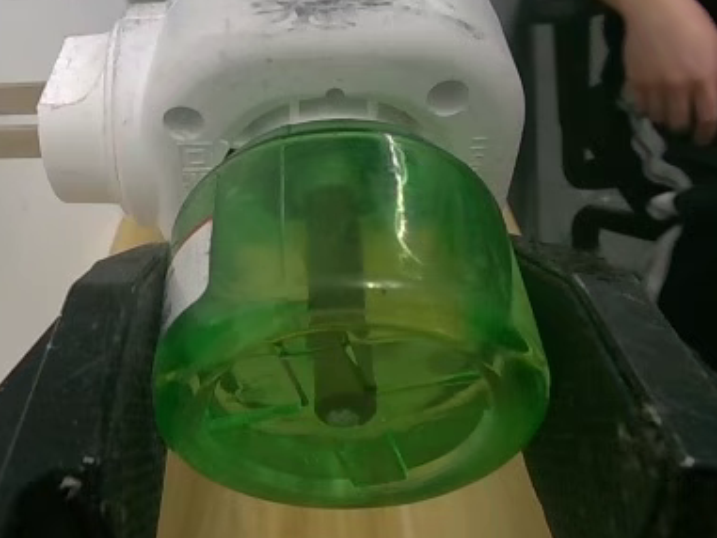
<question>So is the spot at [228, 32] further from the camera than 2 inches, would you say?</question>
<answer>yes</answer>
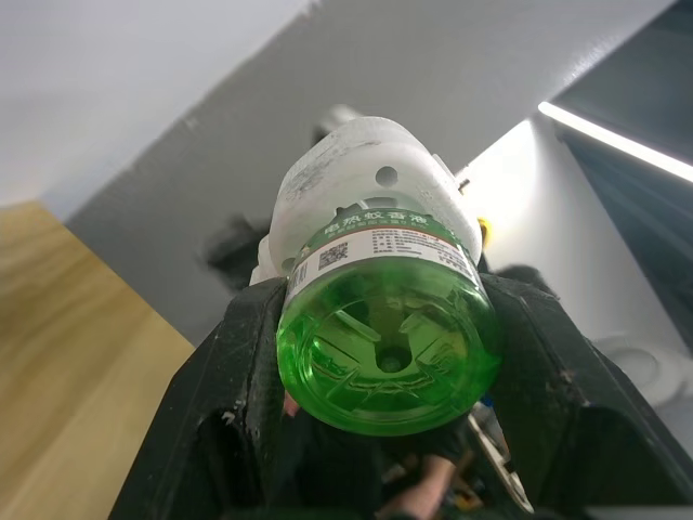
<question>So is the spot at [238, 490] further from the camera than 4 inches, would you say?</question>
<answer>no</answer>
